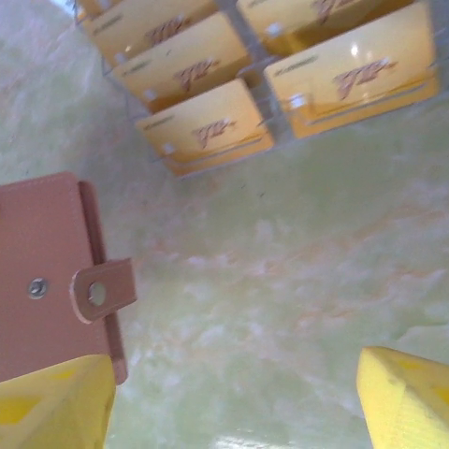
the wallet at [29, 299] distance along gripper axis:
6.6 centimeters
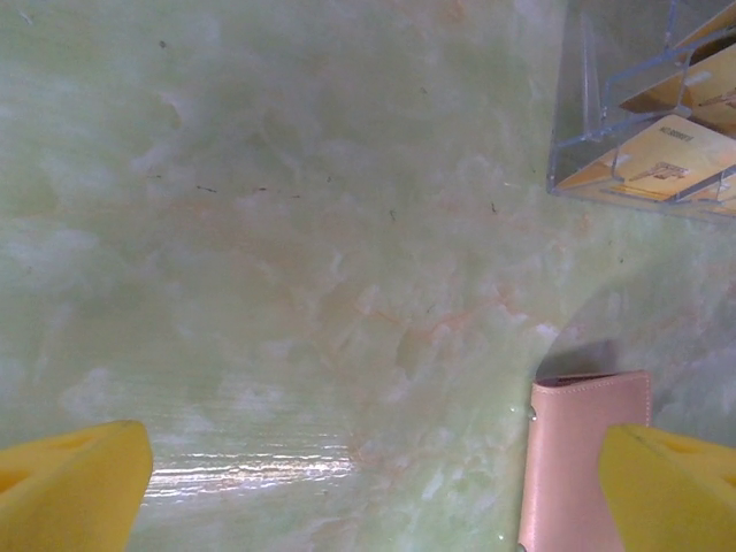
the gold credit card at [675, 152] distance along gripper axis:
13.4 centimeters
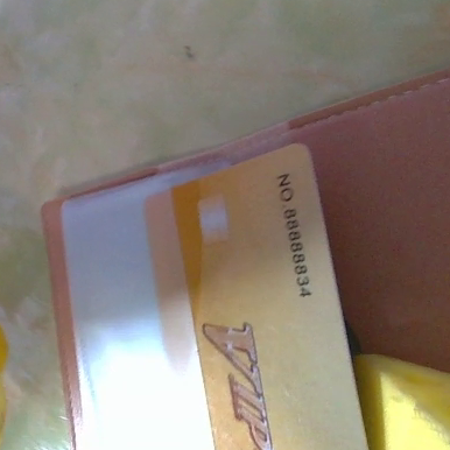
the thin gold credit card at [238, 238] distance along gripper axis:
1.4 centimeters
